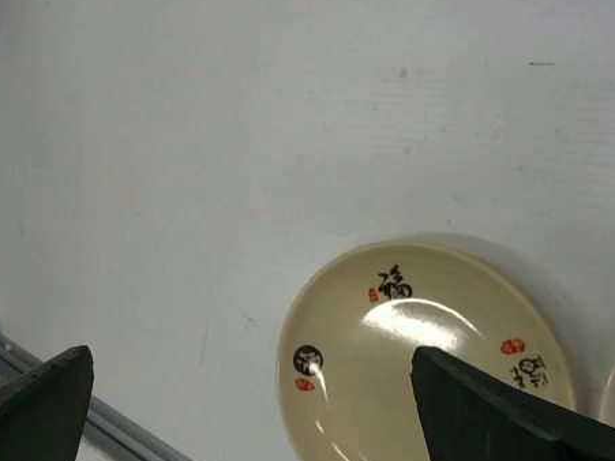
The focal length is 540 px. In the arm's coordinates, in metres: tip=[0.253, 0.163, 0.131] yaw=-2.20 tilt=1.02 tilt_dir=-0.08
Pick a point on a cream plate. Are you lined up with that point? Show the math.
Cream plate: pixel (390, 298)
Spot straight below the gripper: (443, 317)
Error right in the picture ≈ -0.027 m
Error up in the picture ≈ 0.008 m
Picture right, in the arm's axes = (cos(yaw), sin(yaw)) = (cos(-2.20), sin(-2.20)) = (-0.589, -0.808)
Picture up, in the arm's axes = (-sin(yaw), cos(yaw)) = (0.808, -0.589)
Move = error right * picture right + error up * picture up = -0.027 * (-0.589, -0.808) + 0.008 * (0.808, -0.589) = (0.022, 0.017) m
New position = tip + move = (0.253, 0.163) + (0.022, 0.017) = (0.275, 0.180) m
Length of the move = sqrt(0.022^2 + 0.017^2) = 0.028 m
Lined up (within 0.02 m)? 0.028 >= 0.02, so no
